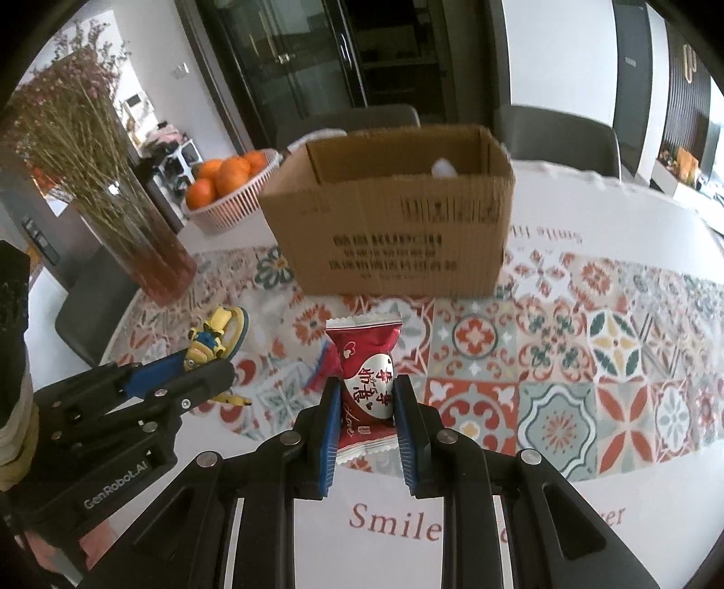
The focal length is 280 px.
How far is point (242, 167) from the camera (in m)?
0.466
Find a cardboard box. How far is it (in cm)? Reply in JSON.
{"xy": [358, 213], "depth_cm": 23.3}
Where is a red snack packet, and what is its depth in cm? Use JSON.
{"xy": [365, 340], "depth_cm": 12.1}
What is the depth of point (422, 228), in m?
0.233
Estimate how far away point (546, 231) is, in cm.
34.3
